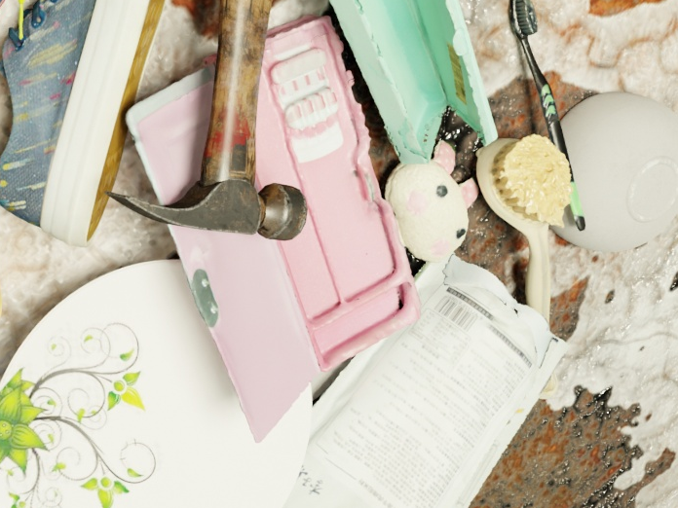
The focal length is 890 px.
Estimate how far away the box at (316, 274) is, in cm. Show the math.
Opposite edges: (208, 64), (327, 369)
Physical size across the view: about 21.5 cm
Size in the image = sqrt((327 - 208)^2 + (369 - 64)^2) = 327 px
Distance from the camera = focal length * physical size / size in the image = 890 * 21.5 / 327 = 58.5 cm
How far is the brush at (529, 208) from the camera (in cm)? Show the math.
Opposite edges: (480, 149), (549, 318)
Physical size across the view: about 14.9 cm
Size in the image = sqrt((549 - 480)^2 + (318 - 149)^2) = 183 px
Distance from the camera = focal length * physical size / size in the image = 890 * 14.9 / 183 = 72.5 cm
